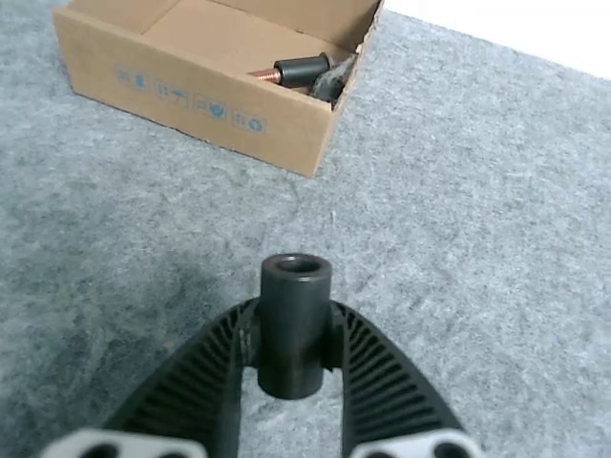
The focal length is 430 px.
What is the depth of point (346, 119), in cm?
29.0
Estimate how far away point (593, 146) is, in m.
0.328
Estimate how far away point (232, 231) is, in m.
0.219
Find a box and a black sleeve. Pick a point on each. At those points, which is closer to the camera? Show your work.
Box: pixel (173, 77), depth ≈ 22.3 cm
Black sleeve: pixel (297, 287), depth ≈ 11.1 cm
Depths: 11.1 < 22.3
Answer: black sleeve
